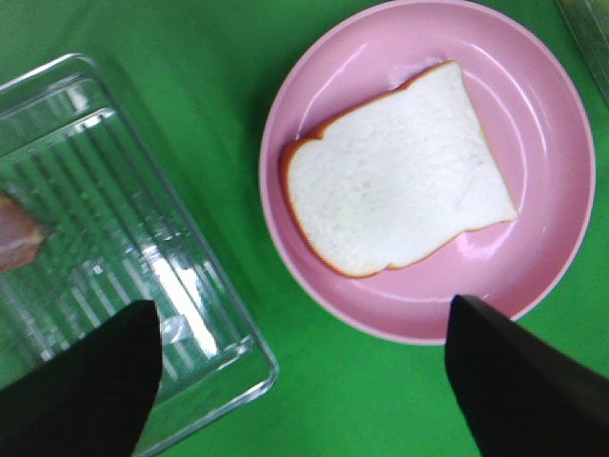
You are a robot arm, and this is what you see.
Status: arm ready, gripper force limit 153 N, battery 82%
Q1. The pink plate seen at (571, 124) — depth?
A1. 11.8 inches.

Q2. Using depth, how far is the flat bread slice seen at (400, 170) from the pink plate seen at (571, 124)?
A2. 4.6 inches.

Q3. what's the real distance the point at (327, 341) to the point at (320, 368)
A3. 0.7 inches.

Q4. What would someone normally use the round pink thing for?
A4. It is normally used for holding or serving food.

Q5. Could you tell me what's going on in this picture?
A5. A slice of white bread, possibly a toy one, rests on a round pink plate over a green surface. To the left is a clear, ridged container with a brownish object partly visible at the photo's edge. Two dark shapes, probably the gripper's fingers, poke in from the bottom corners.

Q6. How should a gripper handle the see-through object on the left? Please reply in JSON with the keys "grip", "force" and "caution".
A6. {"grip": "pinch one of the raised side walls", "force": "gentle to moderate", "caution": "keep it level so nothing inside slides out, and watch for glare on the clear surface"}

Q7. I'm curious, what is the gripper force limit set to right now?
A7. The gripper force limit is set to 153 N.

